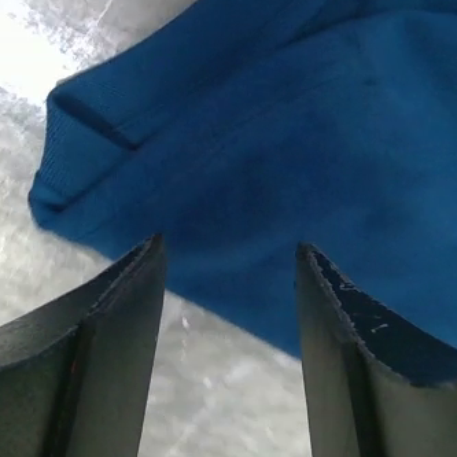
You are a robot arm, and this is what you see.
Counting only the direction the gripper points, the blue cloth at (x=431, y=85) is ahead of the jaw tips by 0.04 m.
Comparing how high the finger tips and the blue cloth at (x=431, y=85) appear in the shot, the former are lower.
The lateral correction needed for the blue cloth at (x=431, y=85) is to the right.
